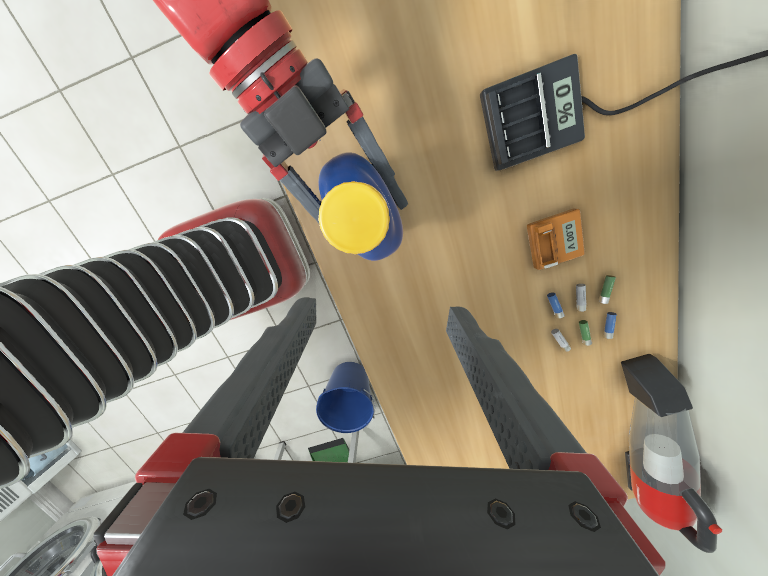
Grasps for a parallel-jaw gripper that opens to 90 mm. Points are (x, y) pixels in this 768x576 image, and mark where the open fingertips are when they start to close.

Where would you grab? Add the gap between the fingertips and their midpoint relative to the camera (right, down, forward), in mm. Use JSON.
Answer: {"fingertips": [[600, 307], [606, 268]], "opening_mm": 74, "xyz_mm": [389, 1, 494]}

